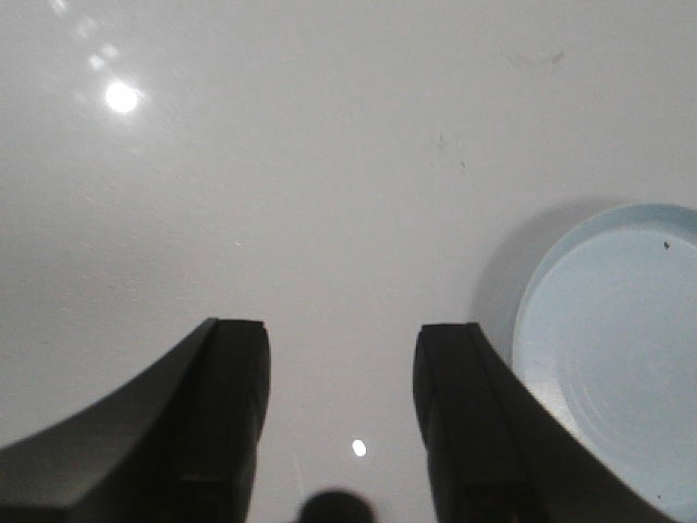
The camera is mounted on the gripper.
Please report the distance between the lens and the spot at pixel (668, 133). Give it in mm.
Measured from the camera, the spot at pixel (668, 133) is 340 mm away.

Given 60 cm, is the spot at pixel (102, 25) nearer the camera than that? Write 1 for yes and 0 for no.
1

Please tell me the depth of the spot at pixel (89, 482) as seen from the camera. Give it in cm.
The range from the camera to the spot at pixel (89, 482) is 6.3 cm.

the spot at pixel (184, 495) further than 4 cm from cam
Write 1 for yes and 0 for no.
1

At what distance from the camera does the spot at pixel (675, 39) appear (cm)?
The camera is separated from the spot at pixel (675, 39) by 35.1 cm.

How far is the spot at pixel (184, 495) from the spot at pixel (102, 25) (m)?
Measured in 3D, the distance from the spot at pixel (184, 495) to the spot at pixel (102, 25) is 0.296 m.

